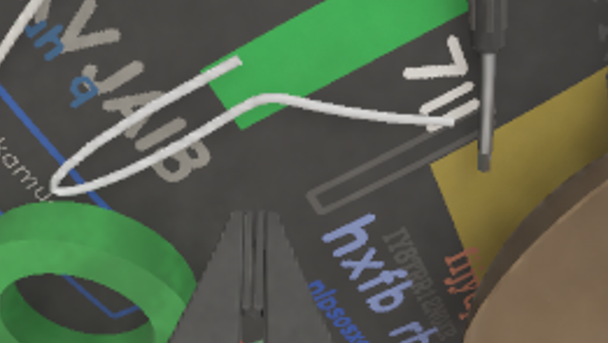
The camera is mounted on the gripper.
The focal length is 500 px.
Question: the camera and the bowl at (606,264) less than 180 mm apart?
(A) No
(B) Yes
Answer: (A) No

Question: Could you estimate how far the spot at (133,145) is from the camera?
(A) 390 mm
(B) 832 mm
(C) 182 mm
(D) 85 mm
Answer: (C) 182 mm

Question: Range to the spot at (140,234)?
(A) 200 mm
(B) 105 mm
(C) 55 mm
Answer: (A) 200 mm

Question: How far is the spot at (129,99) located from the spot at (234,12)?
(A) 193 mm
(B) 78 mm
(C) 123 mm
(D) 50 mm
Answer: (D) 50 mm

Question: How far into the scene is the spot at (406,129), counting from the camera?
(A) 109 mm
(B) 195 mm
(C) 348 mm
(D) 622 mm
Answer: (B) 195 mm

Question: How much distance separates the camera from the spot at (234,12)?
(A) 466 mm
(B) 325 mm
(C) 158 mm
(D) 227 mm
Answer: (C) 158 mm

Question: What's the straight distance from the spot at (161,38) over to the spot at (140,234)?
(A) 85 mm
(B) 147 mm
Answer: (A) 85 mm

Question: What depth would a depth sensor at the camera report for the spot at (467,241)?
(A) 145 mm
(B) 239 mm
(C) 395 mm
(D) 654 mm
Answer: (B) 239 mm

